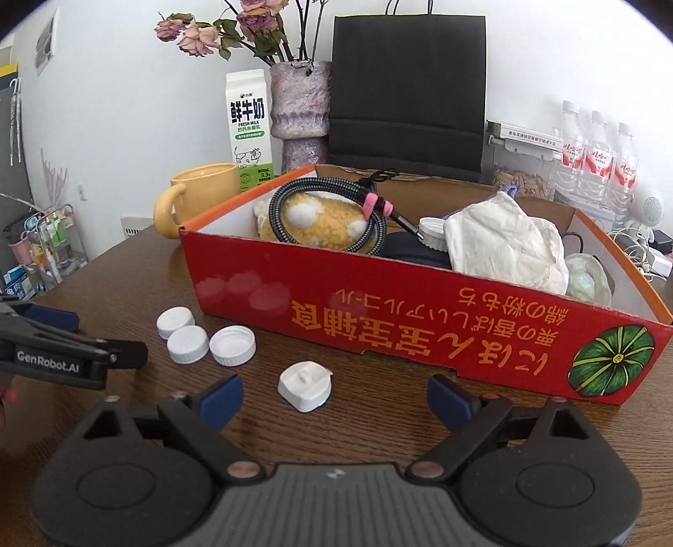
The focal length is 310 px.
Q: What's the z-distance of the surface at (386, 46) from the camera?
A: It's 0.361 meters away.
Q: Give me the depth of the surface at (602, 274).
A: 0.160 meters from the camera.
Q: Estimate the distance between the camera and the surface at (130, 148).
A: That's 0.807 meters.
Q: Find the distance between the surface at (419, 98) and the camera.
A: Around 0.390 meters.
Q: Range to the surface at (432, 338)?
A: The depth is 0.163 meters.
Q: Give me the direct distance from the surface at (177, 251) to the surface at (386, 46).
A: ~0.433 meters
Q: From where this photo was taken, how far away is the surface at (194, 362)?
A: Its depth is about 0.187 meters.
